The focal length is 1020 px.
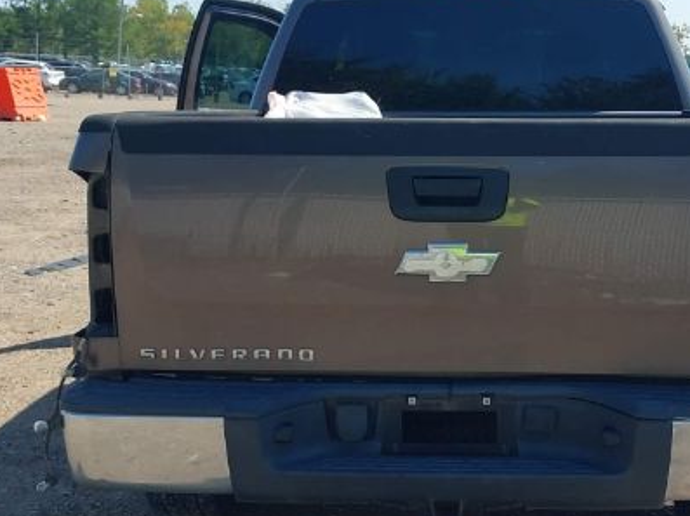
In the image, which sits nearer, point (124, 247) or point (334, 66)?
point (124, 247)

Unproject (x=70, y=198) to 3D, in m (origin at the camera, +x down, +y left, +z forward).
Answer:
(-0.75, 3.32, 12.98)

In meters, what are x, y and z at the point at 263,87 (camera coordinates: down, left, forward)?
(-0.72, 0.34, 4.30)

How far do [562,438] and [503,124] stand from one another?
2.93ft

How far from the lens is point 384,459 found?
2882mm

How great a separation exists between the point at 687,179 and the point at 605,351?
20.7 inches

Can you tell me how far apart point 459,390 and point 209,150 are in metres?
0.95

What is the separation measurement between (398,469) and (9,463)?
265 cm

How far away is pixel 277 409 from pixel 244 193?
1.95 ft

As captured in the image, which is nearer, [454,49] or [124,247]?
[124,247]

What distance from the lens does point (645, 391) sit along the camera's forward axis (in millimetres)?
2761

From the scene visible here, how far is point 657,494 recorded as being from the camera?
2.72 metres

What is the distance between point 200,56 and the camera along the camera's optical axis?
519cm

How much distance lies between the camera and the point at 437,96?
4244 millimetres

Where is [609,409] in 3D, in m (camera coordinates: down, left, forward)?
(0.41, -0.72, 2.76)

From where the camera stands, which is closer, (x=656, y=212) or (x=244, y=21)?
(x=656, y=212)

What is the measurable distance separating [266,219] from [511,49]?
1839 millimetres

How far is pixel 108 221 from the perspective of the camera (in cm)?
292

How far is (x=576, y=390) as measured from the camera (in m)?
2.79

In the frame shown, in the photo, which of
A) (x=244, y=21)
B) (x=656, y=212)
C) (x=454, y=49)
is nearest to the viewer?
(x=656, y=212)

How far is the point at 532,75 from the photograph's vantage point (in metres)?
4.20

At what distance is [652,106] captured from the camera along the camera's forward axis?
407cm

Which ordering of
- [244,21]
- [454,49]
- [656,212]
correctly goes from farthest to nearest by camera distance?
[244,21] → [454,49] → [656,212]
